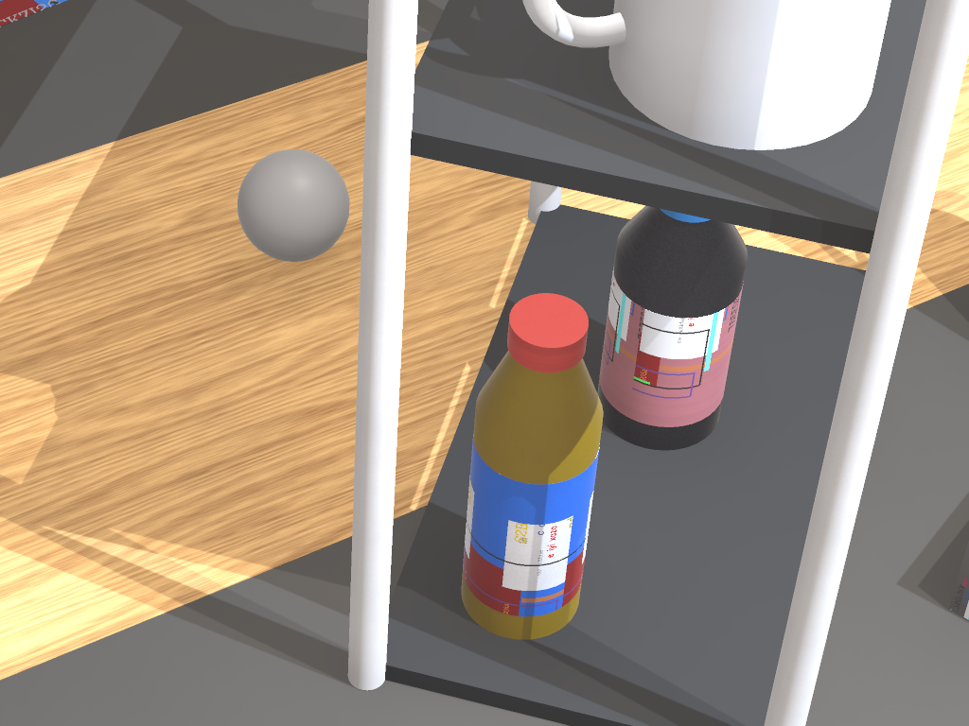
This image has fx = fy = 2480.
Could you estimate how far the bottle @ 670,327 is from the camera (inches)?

Around 41.5 inches.

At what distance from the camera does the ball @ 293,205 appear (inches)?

Close to 45.6 inches.

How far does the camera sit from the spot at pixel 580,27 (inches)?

32.2 inches, roughly.

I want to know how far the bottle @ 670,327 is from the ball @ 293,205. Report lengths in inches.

My estimate is 8.1 inches.

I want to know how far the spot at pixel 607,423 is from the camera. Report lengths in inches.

Depth: 43.9 inches.

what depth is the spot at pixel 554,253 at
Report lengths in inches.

Approximately 47.1 inches.

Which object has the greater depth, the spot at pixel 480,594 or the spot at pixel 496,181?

Probably the spot at pixel 496,181.

